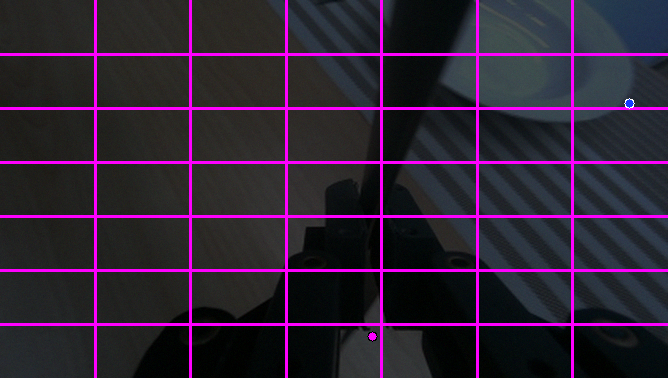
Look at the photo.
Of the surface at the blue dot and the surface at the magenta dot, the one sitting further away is the surface at the blue dot.
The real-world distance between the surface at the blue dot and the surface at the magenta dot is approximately 32.0 cm.
